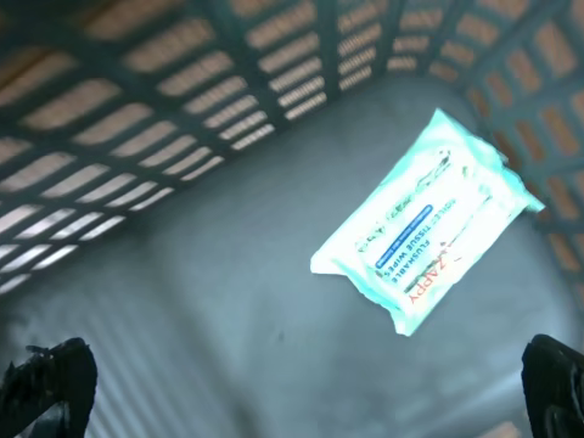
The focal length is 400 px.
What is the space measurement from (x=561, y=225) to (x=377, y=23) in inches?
5.83

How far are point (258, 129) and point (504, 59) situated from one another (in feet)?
0.436

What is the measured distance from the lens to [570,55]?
14.9 centimetres

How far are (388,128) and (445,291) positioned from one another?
0.108 m

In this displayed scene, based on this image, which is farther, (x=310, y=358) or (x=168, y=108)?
(x=310, y=358)

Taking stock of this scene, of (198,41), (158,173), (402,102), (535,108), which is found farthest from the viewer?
(402,102)

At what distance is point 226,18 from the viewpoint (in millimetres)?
128

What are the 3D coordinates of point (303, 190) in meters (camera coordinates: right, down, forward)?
(0.008, -0.019, 0.258)

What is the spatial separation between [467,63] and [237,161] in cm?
14.8

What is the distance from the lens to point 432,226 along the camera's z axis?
9.02 inches

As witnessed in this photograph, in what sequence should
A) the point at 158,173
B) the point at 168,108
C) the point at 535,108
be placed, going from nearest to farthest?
the point at 168,108 < the point at 535,108 < the point at 158,173

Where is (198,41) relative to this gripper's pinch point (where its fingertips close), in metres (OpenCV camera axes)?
(-0.036, -0.092, 0.037)

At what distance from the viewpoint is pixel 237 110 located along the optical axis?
194 mm

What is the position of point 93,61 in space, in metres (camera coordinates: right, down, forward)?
(-0.057, -0.046, 0.118)

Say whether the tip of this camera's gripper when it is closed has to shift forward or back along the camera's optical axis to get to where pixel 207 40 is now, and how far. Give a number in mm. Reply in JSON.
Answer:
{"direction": "forward", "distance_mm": 39}

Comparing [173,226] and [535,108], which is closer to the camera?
[535,108]

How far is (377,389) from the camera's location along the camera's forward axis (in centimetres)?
25.6

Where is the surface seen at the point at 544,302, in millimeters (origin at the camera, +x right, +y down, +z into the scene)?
(162, 54, 241)

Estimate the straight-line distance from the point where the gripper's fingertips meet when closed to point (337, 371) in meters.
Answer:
0.179

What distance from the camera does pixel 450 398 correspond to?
0.824 feet

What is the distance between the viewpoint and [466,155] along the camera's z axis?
0.226 m

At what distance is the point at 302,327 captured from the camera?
26.1 cm

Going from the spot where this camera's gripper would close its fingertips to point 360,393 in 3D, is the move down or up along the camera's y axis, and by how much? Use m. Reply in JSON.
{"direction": "down", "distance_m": 0.082}

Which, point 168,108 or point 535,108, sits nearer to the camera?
point 168,108

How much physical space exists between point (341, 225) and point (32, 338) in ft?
0.730

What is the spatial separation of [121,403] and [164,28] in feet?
0.830

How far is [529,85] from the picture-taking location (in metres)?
0.178
